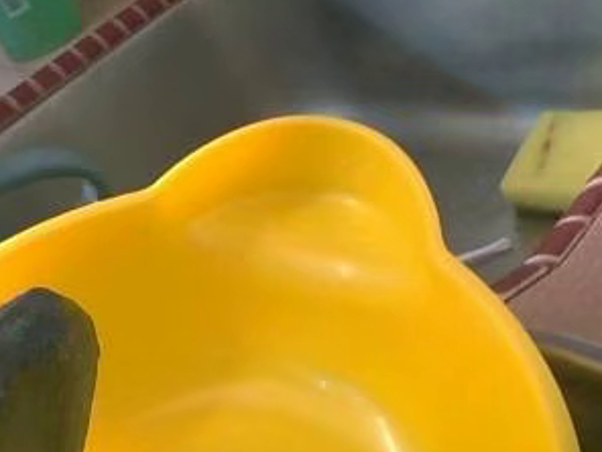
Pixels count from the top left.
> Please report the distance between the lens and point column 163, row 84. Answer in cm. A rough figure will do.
58
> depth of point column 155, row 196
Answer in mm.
148
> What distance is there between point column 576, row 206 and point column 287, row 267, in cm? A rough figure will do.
12
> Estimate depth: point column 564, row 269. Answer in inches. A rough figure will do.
8
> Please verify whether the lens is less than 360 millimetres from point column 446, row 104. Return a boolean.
False
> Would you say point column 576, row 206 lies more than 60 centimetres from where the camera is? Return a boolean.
False
